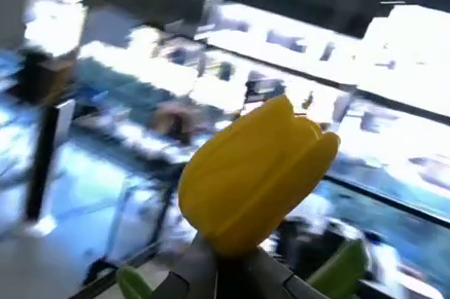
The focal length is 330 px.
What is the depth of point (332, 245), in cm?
66.7
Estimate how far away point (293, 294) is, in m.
0.064
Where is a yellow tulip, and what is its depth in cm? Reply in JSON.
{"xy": [255, 170], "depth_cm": 8.2}
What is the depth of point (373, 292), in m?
1.022
